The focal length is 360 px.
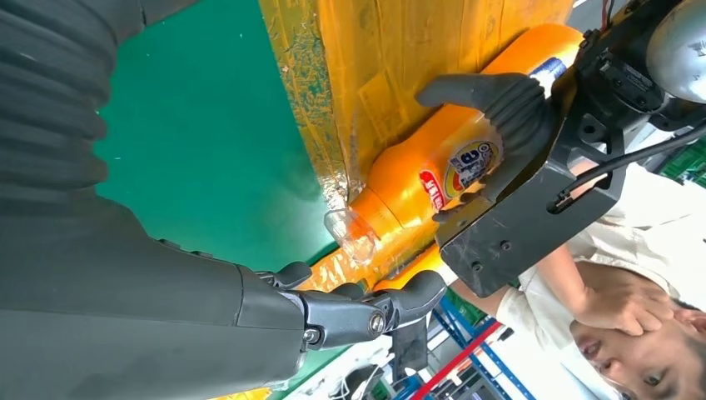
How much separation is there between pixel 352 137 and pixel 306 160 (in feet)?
0.13

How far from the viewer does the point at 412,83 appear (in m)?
0.27

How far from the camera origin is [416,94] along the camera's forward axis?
0.909 ft

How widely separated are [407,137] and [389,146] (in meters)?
0.02

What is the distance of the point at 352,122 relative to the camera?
0.866ft

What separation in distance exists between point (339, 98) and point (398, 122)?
0.215ft

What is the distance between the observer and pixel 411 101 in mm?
280

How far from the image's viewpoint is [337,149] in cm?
27.6

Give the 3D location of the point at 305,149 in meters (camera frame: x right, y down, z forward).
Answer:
(-0.033, -0.040, 0.260)

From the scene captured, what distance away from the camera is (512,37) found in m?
0.30

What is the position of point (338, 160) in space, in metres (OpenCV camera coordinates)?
(-0.011, -0.035, 0.287)

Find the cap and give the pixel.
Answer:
(355, 237)

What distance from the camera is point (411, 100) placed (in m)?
0.28

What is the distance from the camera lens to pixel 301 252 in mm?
374
